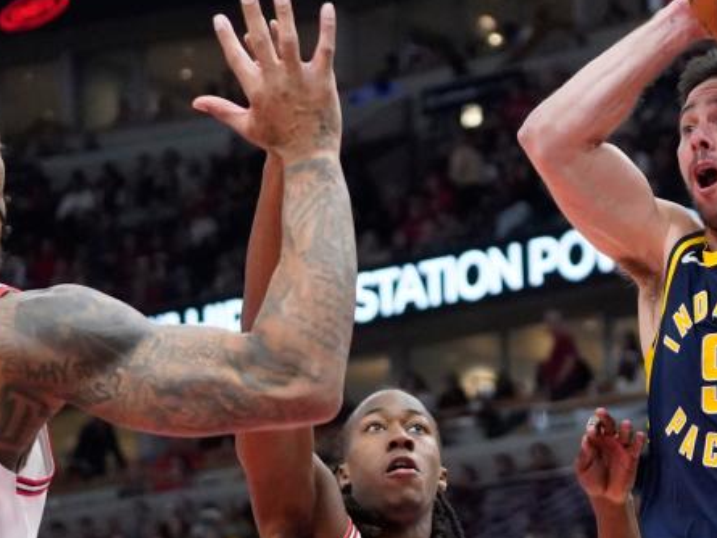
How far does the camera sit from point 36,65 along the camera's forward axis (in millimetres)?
36446

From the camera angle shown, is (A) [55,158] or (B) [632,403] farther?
(A) [55,158]

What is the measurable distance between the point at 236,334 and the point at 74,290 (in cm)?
32

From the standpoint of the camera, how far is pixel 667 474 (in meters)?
5.20

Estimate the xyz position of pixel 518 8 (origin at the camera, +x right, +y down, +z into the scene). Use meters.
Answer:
(2.48, -4.04, 31.87)

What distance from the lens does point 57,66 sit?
119ft

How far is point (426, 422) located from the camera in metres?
6.37

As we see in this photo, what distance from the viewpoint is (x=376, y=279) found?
25.4 m

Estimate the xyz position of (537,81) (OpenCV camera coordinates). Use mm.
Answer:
(2428, -2551, 27865)

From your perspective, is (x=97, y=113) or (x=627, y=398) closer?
(x=627, y=398)

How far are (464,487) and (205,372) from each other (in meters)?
17.4

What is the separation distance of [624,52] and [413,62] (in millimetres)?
25422

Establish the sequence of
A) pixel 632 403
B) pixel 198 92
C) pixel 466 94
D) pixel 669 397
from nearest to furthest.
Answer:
pixel 669 397 < pixel 632 403 < pixel 466 94 < pixel 198 92

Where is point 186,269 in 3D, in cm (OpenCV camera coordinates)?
(-238, 1, 2807)

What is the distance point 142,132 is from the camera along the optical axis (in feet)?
110

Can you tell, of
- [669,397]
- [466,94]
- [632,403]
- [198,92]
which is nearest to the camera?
[669,397]

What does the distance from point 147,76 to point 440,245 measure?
39.3 feet

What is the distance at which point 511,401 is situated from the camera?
76.0 feet

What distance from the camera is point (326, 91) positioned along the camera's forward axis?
347cm

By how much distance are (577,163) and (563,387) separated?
1690cm

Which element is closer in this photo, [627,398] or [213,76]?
[627,398]

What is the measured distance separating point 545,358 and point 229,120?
879 inches

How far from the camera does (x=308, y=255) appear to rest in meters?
3.40
